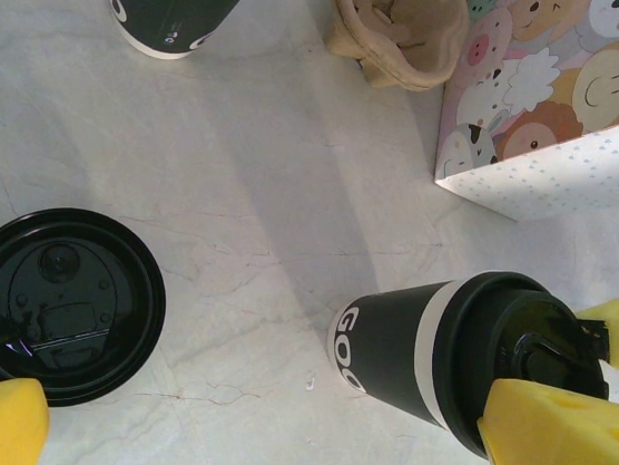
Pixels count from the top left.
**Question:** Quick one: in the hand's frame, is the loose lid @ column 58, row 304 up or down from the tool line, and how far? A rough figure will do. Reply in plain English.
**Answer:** The up/down offset of the loose lid @ column 58, row 304 from the tool axis, in the gripper's own frame, is 2 inches down.

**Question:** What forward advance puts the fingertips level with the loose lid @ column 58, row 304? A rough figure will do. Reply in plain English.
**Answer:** The fingertips would come level with the loose lid @ column 58, row 304 after a forward move of 4 inches.

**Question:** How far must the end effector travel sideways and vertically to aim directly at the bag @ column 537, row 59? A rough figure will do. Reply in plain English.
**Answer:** Getting the TCP in line with the bag @ column 537, row 59 takes 7 inches to the right and 2 inches up.

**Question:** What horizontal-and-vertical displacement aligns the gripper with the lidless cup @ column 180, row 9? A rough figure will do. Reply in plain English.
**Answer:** Relative to where the gripper currently aims, the lidless cup @ column 180, row 9 lies 2 inches to the left and 3 inches up.

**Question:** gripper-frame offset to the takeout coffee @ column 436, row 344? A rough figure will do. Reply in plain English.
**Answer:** The TCP reaches the takeout coffee @ column 436, row 344 after a tool-frame translation of 3 inches to the right, 2 inches down and 3 inches forward.

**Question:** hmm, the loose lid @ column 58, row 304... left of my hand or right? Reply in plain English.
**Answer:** The side of the gripper that the loose lid @ column 58, row 304 is on is the left.

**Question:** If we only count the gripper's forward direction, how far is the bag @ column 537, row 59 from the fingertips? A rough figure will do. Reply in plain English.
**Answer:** For the fingertips to be even with the bag @ column 537, row 59, the arm must advance 10 inches.

